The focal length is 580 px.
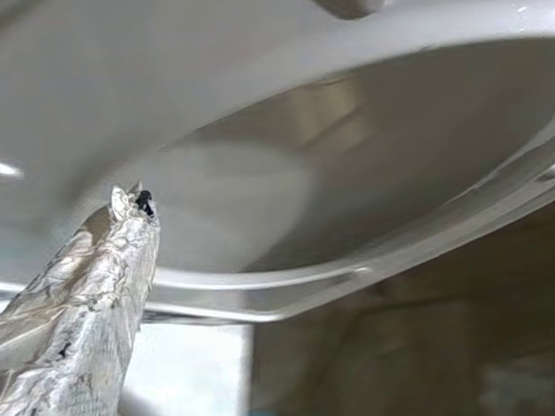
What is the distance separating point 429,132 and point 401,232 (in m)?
0.107

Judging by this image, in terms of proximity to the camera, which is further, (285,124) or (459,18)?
(285,124)

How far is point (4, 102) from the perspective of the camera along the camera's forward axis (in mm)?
245

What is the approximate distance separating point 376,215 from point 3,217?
0.241 m

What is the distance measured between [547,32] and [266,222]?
25.1 centimetres

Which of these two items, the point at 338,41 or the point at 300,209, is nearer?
the point at 338,41

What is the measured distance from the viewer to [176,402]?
542 millimetres

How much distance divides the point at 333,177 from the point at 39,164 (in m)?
0.184

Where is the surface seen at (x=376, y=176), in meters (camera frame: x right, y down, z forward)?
(0.067, -0.021, 0.381)

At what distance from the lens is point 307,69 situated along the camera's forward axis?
0.754 ft

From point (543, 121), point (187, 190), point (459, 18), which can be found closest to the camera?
point (459, 18)

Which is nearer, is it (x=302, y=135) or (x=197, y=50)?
(x=197, y=50)

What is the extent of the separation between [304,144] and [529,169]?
0.458 ft

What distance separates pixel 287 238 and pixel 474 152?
0.166 m

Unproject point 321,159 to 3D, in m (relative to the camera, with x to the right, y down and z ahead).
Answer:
(0.029, -0.031, 0.370)

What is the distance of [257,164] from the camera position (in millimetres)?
374

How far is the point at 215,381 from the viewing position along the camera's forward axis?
58.3 cm

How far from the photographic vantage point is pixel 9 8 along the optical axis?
0.680 feet

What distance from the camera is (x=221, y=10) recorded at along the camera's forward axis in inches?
8.31

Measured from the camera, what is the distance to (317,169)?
380 mm

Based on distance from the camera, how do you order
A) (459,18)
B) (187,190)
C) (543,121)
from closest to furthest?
(459,18) < (543,121) < (187,190)

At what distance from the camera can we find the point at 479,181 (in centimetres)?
36.5

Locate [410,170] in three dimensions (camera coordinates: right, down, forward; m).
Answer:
(0.088, -0.024, 0.372)
